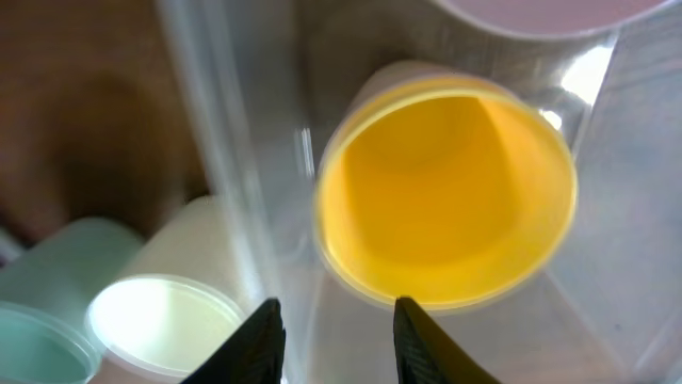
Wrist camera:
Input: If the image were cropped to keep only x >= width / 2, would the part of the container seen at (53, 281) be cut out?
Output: Yes.
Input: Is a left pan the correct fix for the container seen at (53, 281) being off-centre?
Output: Yes.
